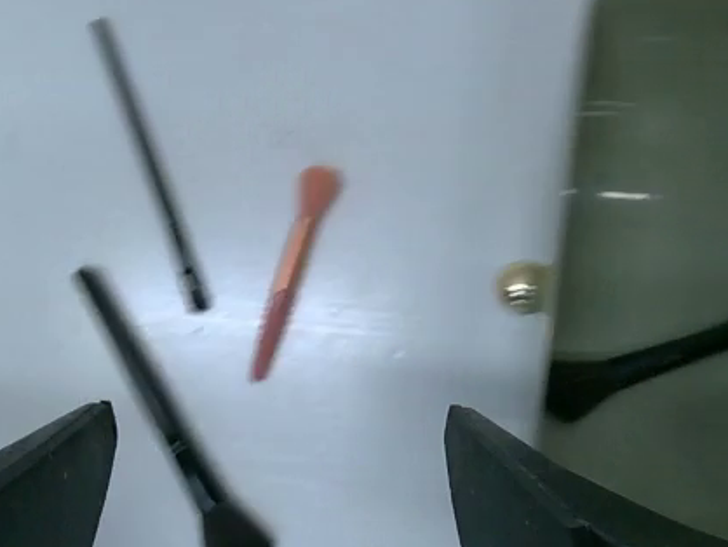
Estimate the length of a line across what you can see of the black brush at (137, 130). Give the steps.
Actual span ≈ 17.8 cm
Edges: (98, 19), (202, 310)
Span in the image = sqrt((202 - 98)^2 + (310 - 19)^2) = 309 px
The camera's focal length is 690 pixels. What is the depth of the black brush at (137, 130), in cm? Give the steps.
Depth = focal length * actual span / span in the image = 690 * 17.8 / 309 = 39.7 cm
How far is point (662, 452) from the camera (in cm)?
32.2
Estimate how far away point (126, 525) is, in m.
0.388
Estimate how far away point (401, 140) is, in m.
0.351
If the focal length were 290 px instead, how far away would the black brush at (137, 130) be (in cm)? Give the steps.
Depth = focal length * actual span / span in the image = 290 * 17.8 / 309 = 16.7 cm
